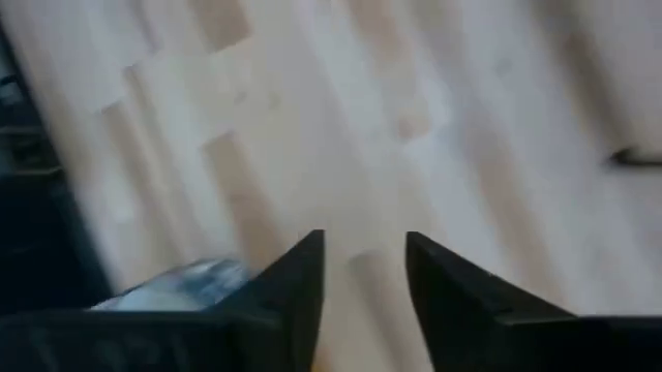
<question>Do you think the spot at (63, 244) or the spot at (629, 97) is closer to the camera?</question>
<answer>spot at (629, 97)</answer>
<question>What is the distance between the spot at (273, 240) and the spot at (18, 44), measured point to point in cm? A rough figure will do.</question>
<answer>35</answer>
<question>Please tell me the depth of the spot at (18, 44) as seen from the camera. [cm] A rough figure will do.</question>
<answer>36</answer>
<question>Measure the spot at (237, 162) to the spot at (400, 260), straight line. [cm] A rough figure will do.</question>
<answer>18</answer>
